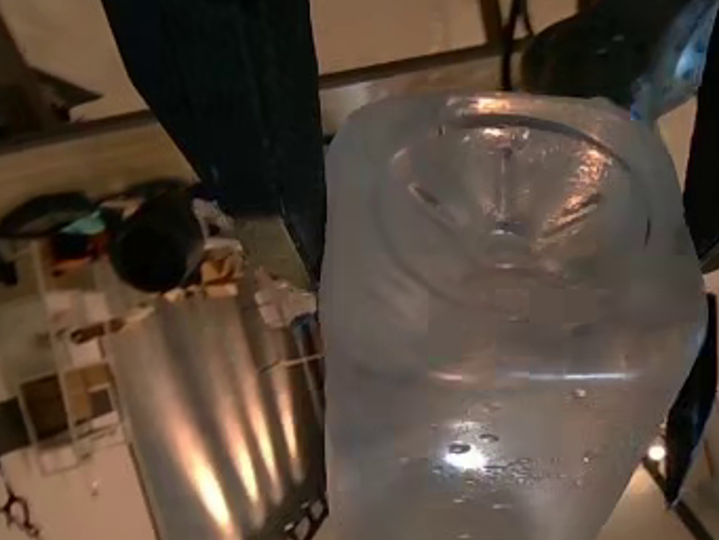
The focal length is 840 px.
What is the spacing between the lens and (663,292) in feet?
0.319

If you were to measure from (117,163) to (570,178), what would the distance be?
3.817 feet

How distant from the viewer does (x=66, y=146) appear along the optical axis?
3.583 ft

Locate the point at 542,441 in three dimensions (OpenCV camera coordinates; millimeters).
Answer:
(24, 22, 105)

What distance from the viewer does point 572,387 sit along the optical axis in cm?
9.6

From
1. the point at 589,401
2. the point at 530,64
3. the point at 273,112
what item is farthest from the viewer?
the point at 530,64

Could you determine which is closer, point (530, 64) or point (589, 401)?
point (589, 401)

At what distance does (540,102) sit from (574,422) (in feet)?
0.142

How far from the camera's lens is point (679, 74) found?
1.122 feet

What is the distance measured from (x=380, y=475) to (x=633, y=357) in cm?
4.1

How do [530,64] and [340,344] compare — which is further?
[530,64]

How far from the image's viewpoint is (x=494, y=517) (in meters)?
0.116

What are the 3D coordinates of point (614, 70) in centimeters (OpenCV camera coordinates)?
(10.0, -7.8, 33.0)

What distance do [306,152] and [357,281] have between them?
0.77 inches

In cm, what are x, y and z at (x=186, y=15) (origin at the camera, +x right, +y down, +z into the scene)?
(-1.3, -1.9, 6.9)

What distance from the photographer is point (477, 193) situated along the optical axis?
103 millimetres

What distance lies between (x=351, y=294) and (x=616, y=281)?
32 millimetres

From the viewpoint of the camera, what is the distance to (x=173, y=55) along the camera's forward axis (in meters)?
0.071

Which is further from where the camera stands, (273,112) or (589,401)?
(589,401)

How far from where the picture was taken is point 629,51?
334 millimetres

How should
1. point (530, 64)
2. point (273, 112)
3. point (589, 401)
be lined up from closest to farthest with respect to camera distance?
point (273, 112) → point (589, 401) → point (530, 64)

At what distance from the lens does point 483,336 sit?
9.6 cm
